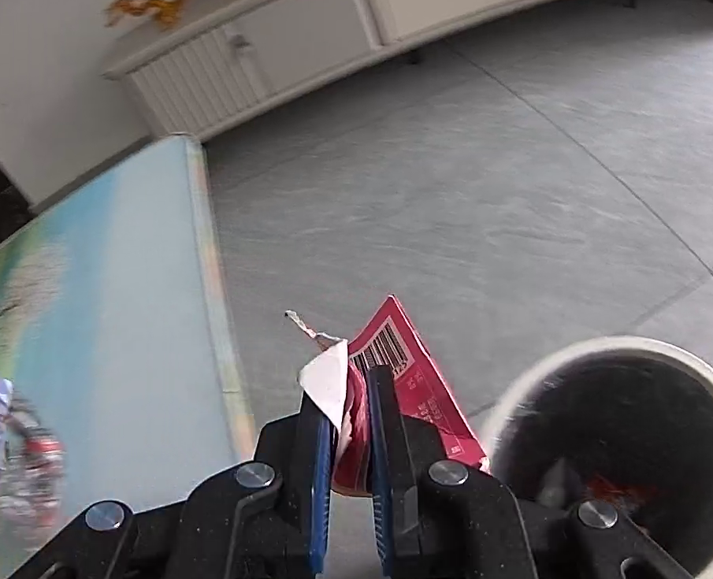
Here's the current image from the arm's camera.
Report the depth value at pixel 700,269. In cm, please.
66 centimetres

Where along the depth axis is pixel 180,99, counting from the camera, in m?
1.05 metres

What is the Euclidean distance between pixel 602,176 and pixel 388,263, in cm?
46 centimetres

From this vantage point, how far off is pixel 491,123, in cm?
103 centimetres

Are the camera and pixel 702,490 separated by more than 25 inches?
no

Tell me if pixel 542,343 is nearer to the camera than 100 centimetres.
yes

